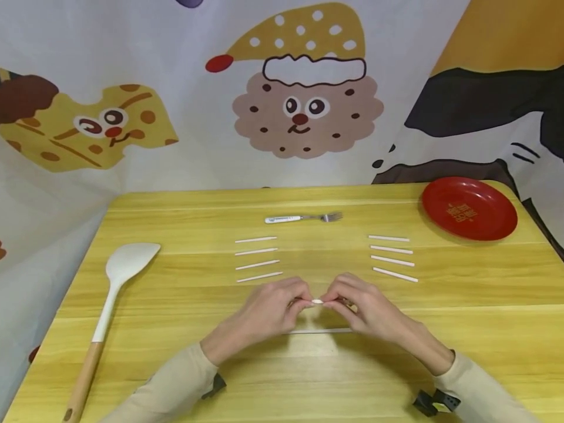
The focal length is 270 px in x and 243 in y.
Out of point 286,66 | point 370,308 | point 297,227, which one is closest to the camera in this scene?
point 370,308

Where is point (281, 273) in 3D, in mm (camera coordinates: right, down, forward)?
(-1, 137, 555)

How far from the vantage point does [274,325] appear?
0.371 metres

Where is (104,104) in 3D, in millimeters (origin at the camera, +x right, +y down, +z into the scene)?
(-283, -188, 446)

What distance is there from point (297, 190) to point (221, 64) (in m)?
0.376

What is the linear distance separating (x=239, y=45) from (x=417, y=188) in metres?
0.549

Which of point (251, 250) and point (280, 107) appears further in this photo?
point (251, 250)

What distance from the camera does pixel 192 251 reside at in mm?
590

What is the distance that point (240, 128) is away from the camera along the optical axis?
1.725ft

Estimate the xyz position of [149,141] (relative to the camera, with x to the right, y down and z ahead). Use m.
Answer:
(-0.260, -0.153, 0.547)

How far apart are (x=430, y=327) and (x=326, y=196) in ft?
1.226

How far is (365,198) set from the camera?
2.248 feet

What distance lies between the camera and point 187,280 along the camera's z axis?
0.547m

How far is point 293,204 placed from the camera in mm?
675

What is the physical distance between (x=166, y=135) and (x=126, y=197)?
30.5 cm

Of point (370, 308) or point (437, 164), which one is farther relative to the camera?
point (437, 164)

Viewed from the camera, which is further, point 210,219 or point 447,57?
point 210,219

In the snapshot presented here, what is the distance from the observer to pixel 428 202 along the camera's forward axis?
0.661 m

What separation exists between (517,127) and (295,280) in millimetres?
626

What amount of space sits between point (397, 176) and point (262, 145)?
36.5cm

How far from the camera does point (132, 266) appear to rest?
0.551 m

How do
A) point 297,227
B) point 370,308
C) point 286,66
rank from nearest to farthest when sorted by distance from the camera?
point 370,308
point 286,66
point 297,227

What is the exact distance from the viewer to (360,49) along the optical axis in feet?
1.285
